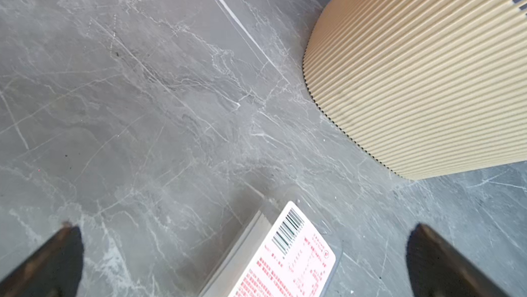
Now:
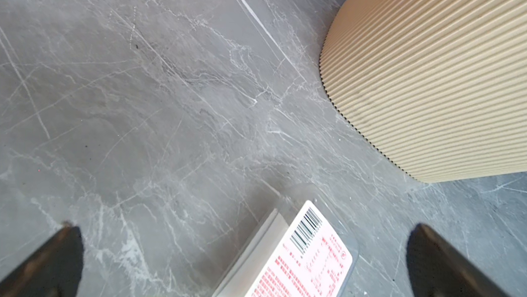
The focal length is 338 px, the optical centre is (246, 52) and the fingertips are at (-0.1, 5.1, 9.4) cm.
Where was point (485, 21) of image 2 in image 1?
[456, 17]
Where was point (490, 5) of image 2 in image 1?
[460, 1]
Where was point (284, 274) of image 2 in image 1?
[266, 276]
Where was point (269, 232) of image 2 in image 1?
[252, 234]
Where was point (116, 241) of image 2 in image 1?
[98, 250]
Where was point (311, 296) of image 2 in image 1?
[293, 296]
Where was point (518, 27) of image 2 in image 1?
[487, 23]
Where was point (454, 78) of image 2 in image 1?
[432, 75]
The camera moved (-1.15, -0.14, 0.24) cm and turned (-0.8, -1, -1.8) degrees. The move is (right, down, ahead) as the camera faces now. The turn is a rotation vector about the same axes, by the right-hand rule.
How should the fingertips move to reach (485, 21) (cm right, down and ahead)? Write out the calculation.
In image 1: (456, 17)
Lens distortion: small
With the camera's turn undone = (456, 17) rotated by (0.8, 1, 1.8) degrees = (466, 19)
Shift in x = 466 − 485 = -19 px
Pixels from centre = 466 − 246 = 220 px
Depth = (focal length × move right − pixels from centre × move ahead) ÷ shift = (338 × (-1.15) − 220 × 0.24) ÷ (-19) = (-388.7 − 52.8) ÷ (-19) = -441.5 ÷ (-19) = 23.2 cm
Right of the camera = (x − centre x) × depth ÷ focal length = (485 − 246) × 23.2 ÷ 338 = 16.4 cm
Down from the camera = (y − centre y) × depth ÷ focal length = (21 − 52) × 23.2 ÷ 338 = -2.1 cm
From the fingertips = (right, down, depth) − fingertips = (16.4, -2.1, 23.2) − (-0.1, 5.1, 9.4) = (16.5, -7.2, 13.8) cm
Is that point where the fingertips would close? no
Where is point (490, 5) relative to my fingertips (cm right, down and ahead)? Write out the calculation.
In image 1: (460, 1)
Lens distortion: small
With the camera's turn undone = (460, 1) rotated by (0.8, 1, 1.8) degrees = (470, 2)
Shift in x = 470 − 490 = -20 px
Pixels from centre = 470 − 246 = 224 px
Depth = (focal length × move right − pixels from centre × move ahead) ÷ shift = (338 × (-1.15) − 224 × 0.24) ÷ (-20) = (-388.7 − 53.76) ÷ (-20) = -442.46 ÷ (-20) = 22.1 cm
Right of the camera ≈ 16.0 cm
Down from the camera ≈ -2.9 cm
From the fingertips = (right, down, depth) − fingertips = (16.0, -2.9, 22.1) − (-0.1, 5.1, 9.4) = (16.1, -8.0, 12.7) cm
Is that point where the fingertips would close? no
